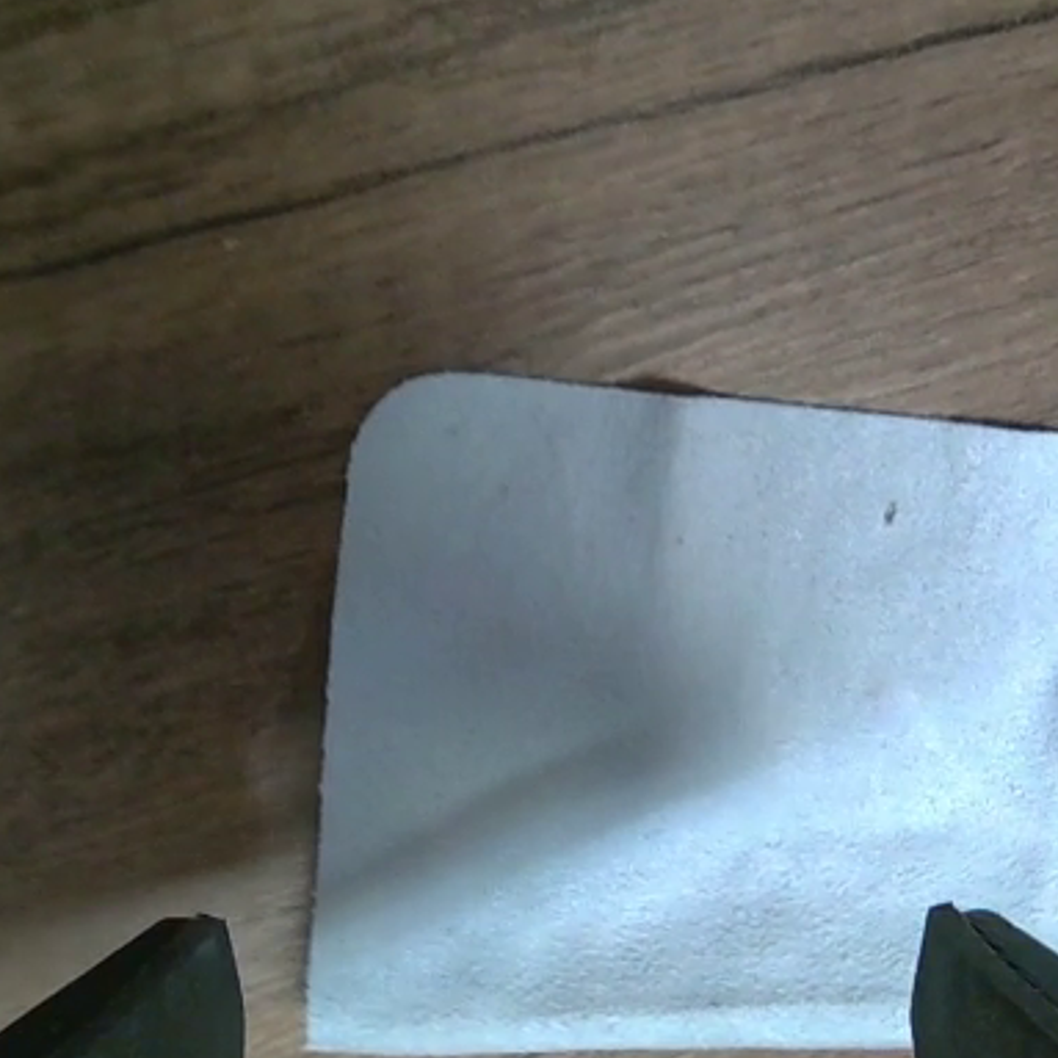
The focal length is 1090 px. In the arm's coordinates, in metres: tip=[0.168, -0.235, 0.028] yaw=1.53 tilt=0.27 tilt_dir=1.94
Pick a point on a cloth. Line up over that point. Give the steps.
Cloth: at (711, 686)
Going straight down, the gripper lands at: (525, 844)
Gap right in the picture ≈ 0.020 m
Gap up in the picture ≈ 0.016 m
Picture right, in the arm's axes = (cos(yaw), sin(yaw)) = (cos(1.53), sin(1.53)) = (0.041, 0.999)
Picture up, in the arm's axes = (-sin(yaw), cos(yaw)) = (-0.999, 0.041)
Move = gap right · picture right + gap up · picture up = 0.020 · (0.041, 0.999) + 0.016 · (-0.999, 0.041) = (-0.015, 0.021) m
New position = tip + move = (0.168, -0.235) + (-0.015, 0.021) = (0.153, -0.214) m
Length of the move = √((-0.015)² + 0.021²) = 0.026 m
Lined up to begin with (within 0.02 m)? 0.026 ≥ 0.02, so no
